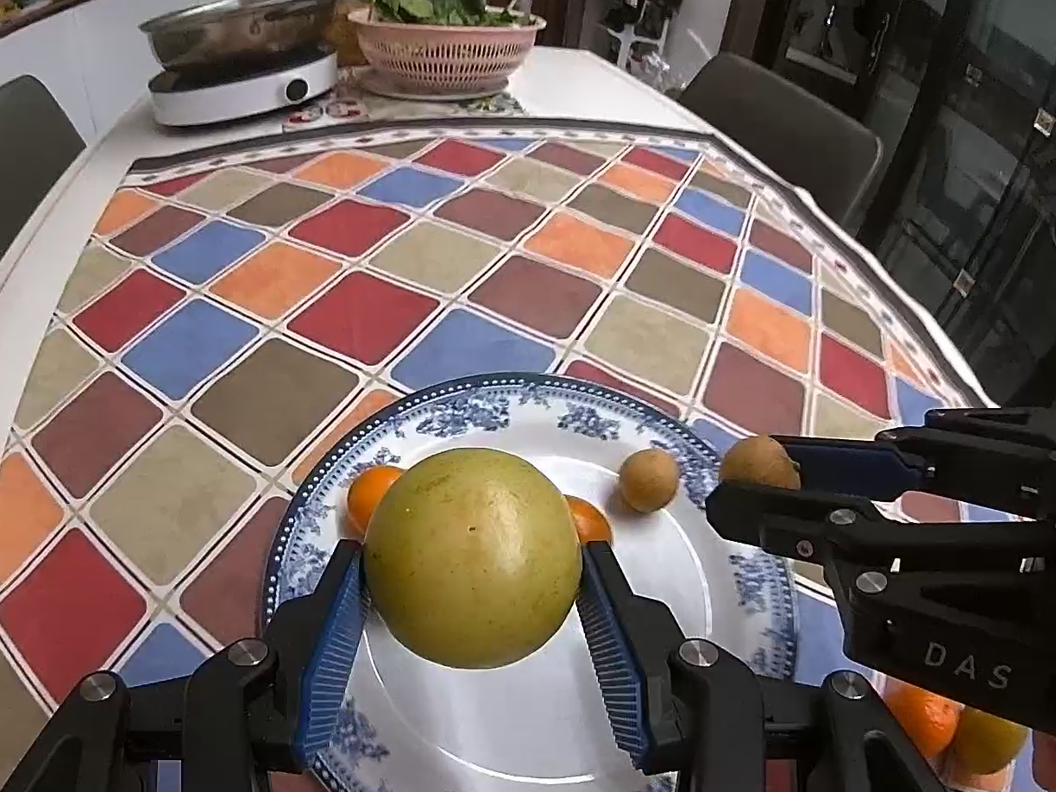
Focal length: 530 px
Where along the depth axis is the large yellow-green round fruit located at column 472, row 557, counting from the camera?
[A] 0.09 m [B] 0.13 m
A
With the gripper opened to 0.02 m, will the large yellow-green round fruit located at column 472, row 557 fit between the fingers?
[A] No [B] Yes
A
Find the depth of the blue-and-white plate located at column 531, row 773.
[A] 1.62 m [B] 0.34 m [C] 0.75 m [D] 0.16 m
D
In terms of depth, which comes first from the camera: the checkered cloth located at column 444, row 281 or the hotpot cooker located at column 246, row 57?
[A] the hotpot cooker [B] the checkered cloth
B
